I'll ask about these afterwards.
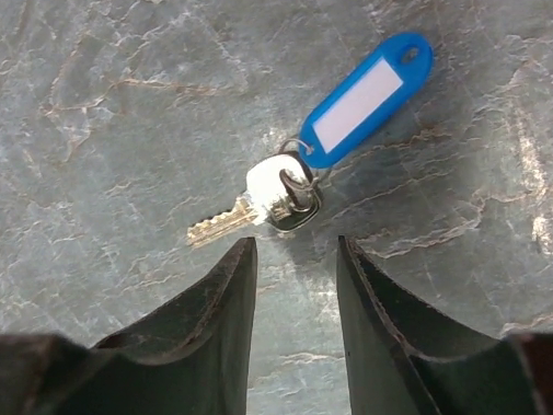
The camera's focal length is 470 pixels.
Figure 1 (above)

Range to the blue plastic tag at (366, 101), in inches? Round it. 5 in
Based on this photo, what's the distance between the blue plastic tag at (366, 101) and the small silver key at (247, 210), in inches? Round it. 2 in
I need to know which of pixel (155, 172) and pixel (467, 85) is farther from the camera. pixel (155, 172)
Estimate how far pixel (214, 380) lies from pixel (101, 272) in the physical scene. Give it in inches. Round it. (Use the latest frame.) 5 in
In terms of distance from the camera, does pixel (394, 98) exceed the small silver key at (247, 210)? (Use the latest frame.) no
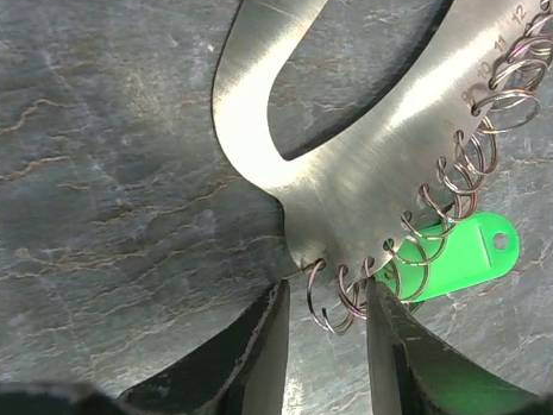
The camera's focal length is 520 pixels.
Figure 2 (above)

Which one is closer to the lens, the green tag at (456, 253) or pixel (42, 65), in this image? pixel (42, 65)
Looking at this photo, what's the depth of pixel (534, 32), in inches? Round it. 6 in
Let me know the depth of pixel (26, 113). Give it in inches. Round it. 4 in
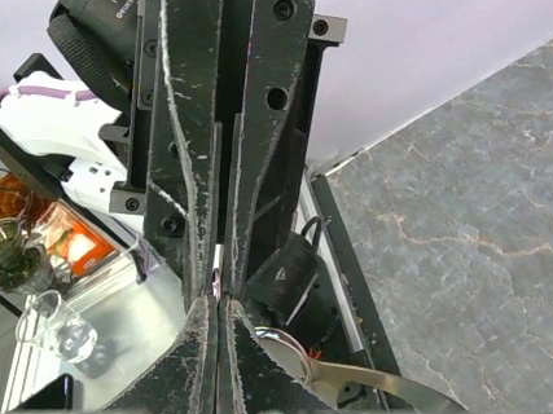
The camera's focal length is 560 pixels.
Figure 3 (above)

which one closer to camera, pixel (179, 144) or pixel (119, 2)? pixel (179, 144)
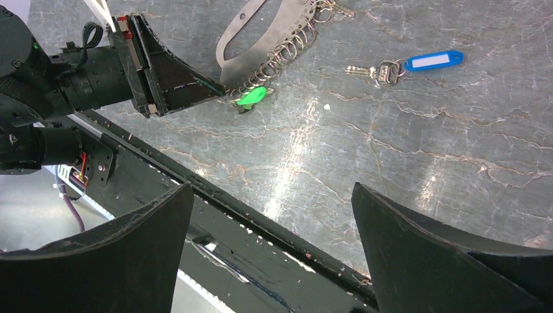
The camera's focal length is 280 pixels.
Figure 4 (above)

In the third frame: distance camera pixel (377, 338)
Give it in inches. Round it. 23 in
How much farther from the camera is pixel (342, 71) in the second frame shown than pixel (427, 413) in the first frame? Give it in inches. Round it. 3 in
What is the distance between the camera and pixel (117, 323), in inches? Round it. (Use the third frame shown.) 32 in
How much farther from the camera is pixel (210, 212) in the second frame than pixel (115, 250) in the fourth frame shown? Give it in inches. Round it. 2 in
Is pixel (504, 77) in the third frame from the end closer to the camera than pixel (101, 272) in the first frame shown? yes
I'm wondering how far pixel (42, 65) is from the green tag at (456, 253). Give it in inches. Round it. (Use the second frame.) 5 in
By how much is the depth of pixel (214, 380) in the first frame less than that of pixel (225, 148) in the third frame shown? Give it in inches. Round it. 4 in
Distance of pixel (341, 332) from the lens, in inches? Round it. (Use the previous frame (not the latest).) 24 in
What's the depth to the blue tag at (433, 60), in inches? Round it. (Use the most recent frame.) 10 in
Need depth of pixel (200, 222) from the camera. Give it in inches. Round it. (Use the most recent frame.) 15 in
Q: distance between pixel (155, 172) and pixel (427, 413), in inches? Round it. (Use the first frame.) 5 in
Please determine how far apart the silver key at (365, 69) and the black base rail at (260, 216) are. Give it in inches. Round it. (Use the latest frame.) 8 in
